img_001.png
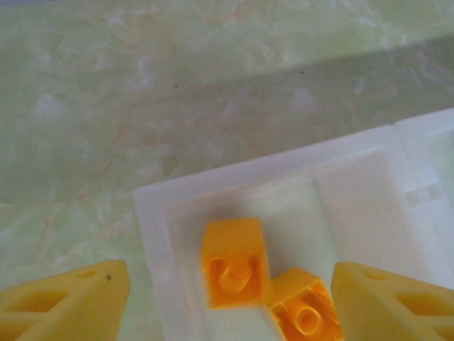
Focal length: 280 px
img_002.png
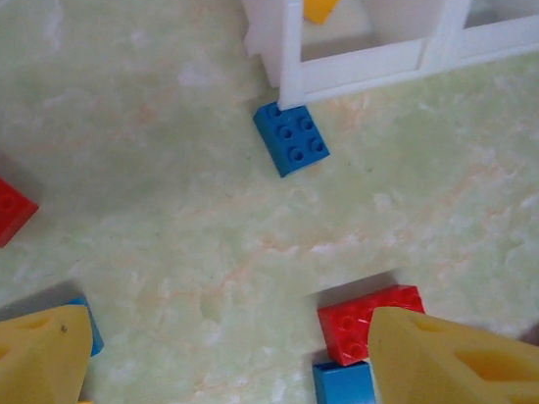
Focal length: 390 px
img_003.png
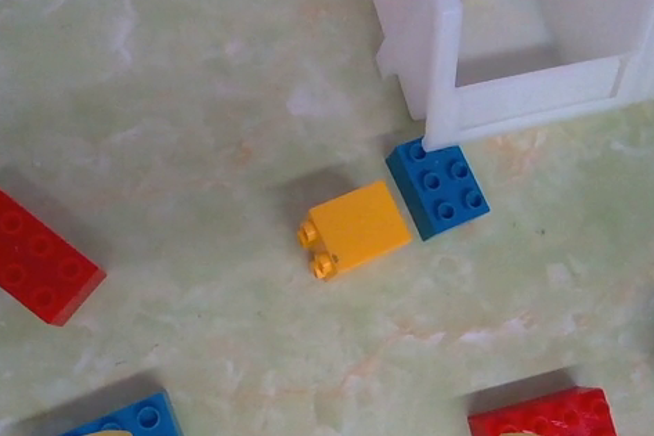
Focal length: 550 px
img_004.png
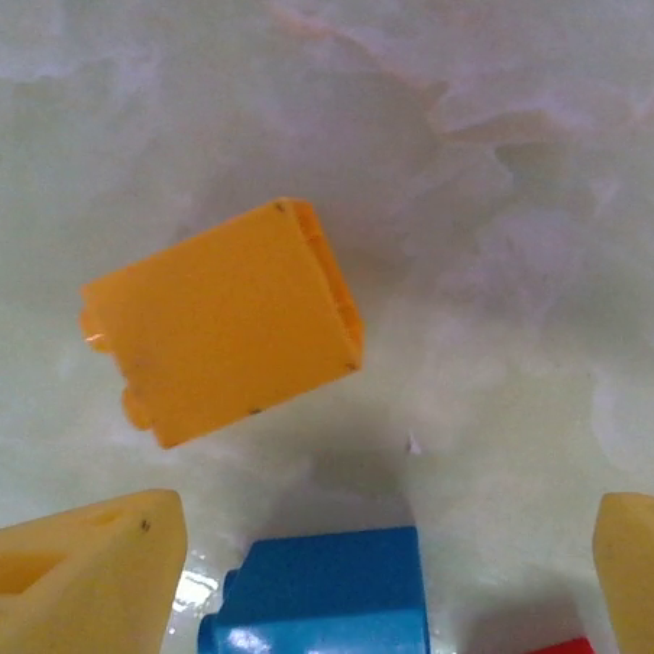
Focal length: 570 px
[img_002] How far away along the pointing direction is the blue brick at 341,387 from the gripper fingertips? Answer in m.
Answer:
0.072
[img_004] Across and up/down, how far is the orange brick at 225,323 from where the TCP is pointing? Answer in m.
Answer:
left 0.030, up 0.019
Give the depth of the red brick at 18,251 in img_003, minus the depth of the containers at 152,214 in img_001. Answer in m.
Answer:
0.122
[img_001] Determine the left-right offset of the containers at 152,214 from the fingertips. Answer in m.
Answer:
left 0.031
